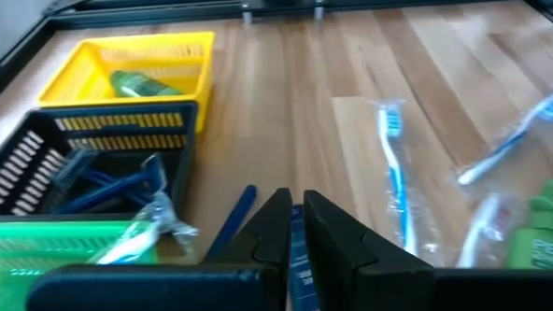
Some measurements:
Query: Estimate depth: the green bottle located at (x=143, y=82). Answer in mm.
Result: Maybe 327 mm.
Query: Depth estimate for the spot at (x=261, y=171), please. Answer in mm.
Result: It's roughly 275 mm from the lens.
Query: what's the real distance the spot at (x=455, y=80) to the green bottle located at (x=143, y=82)
Answer in mm.
Result: About 349 mm apart.
Query: Need the closer of the spot at (x=21, y=116) and the spot at (x=58, y=17) to the camera.
Result: That would be the spot at (x=21, y=116).
Query: please estimate depth for the spot at (x=455, y=80)
Answer in mm.
Result: Around 345 mm.
Query: distance from camera to the spot at (x=388, y=60) (mm)?
Result: About 378 mm.
Query: Could you estimate how far the spot at (x=401, y=111) is from the camera (mm)?
Result: Approximately 317 mm.
Query: Find the depth of the spot at (x=463, y=37). Answer in mm.
Result: The spot at (x=463, y=37) sits about 402 mm away.
